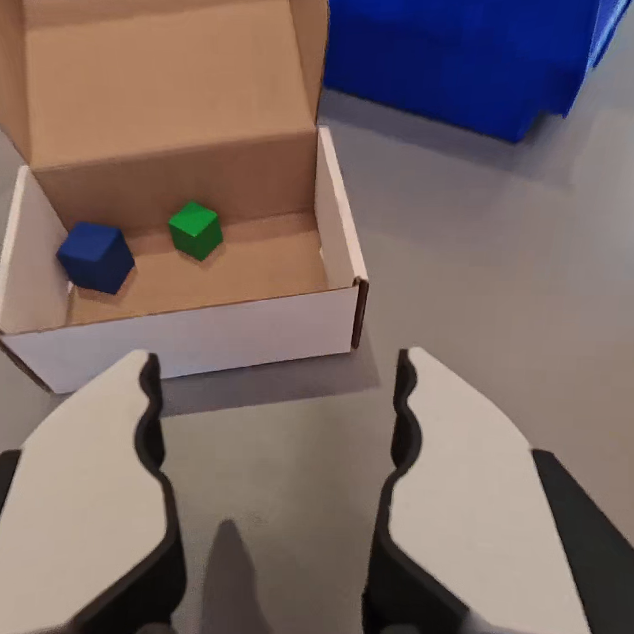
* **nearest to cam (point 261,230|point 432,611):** Point 432,611
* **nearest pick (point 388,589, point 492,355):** Point 388,589
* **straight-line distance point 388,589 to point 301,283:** 8.1 inches
